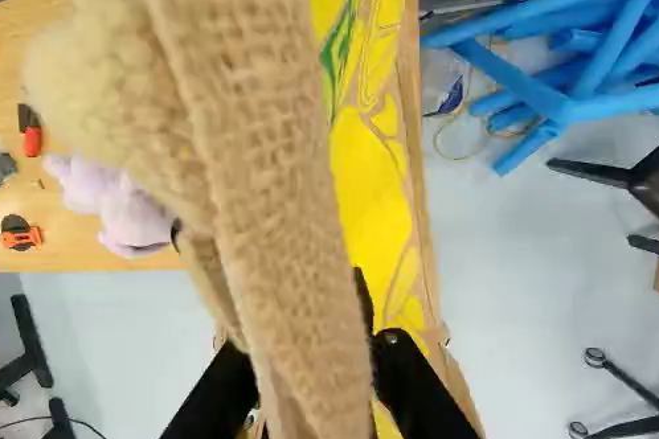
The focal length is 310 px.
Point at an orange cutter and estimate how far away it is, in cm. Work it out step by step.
Position in the image: (20, 234)
Edge pixels: (20, 251), (23, 217)
Size in pixels = √((23 - 20)² + (251 - 217)²) = 34 px
True size ≈ 8.6 cm
Distance from the camera = focal length × true size / size in pixels = 310 × 8.6 / 34 = 78.4 cm
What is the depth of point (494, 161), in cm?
122.3
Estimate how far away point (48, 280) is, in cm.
166.3
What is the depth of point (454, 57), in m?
0.898
